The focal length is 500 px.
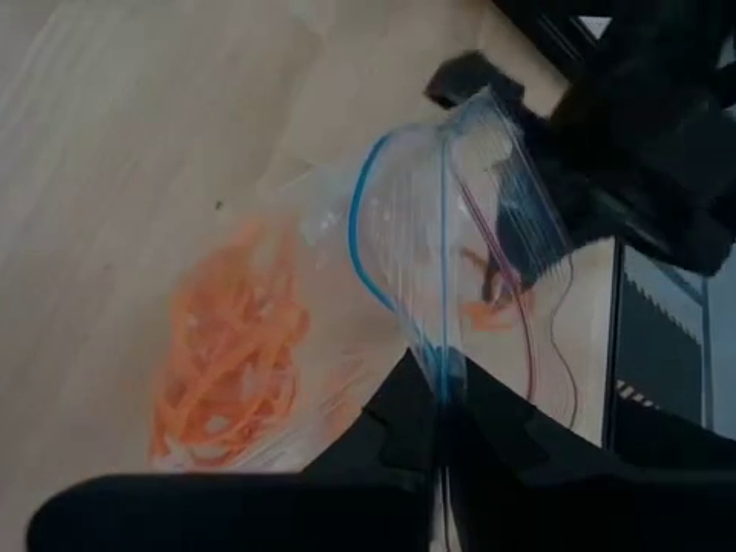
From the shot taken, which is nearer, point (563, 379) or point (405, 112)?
point (405, 112)

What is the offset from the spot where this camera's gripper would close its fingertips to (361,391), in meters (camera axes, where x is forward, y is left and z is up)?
(0.206, 0.020, -0.053)

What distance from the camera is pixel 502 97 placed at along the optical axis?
0.747ft

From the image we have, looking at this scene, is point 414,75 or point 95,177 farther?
point 414,75

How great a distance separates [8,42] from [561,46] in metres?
0.497

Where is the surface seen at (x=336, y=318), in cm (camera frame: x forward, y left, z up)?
(31.8, 2.0, -2.7)

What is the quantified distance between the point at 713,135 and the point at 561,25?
1.299ft

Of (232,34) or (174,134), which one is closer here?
(174,134)

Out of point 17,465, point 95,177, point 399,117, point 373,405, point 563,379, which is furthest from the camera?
point 563,379

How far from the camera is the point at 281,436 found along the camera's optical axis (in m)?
0.280

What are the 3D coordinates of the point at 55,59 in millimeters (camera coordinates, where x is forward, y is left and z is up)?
(258, 158, 110)

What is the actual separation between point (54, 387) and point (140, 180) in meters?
0.111

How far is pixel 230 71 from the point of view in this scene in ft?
1.030

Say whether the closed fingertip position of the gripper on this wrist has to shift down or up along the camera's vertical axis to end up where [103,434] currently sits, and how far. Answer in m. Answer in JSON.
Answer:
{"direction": "down", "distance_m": 0.053}

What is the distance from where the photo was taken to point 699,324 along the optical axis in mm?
2276

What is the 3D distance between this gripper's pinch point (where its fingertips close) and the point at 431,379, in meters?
0.023

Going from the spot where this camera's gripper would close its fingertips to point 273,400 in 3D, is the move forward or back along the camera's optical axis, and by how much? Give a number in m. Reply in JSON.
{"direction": "forward", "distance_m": 0.172}

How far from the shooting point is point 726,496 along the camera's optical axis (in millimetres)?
34

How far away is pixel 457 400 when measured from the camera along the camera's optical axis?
0.266ft

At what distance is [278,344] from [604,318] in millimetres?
359

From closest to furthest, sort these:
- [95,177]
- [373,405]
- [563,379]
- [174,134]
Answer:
[373,405]
[95,177]
[174,134]
[563,379]

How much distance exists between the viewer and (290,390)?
11.36 inches

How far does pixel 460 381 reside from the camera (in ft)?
0.280

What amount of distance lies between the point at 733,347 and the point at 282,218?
2904mm

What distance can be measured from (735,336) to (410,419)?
3092 millimetres

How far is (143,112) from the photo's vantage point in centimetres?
27.7

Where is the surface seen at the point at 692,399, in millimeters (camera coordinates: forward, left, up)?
(2070, -1413, -538)
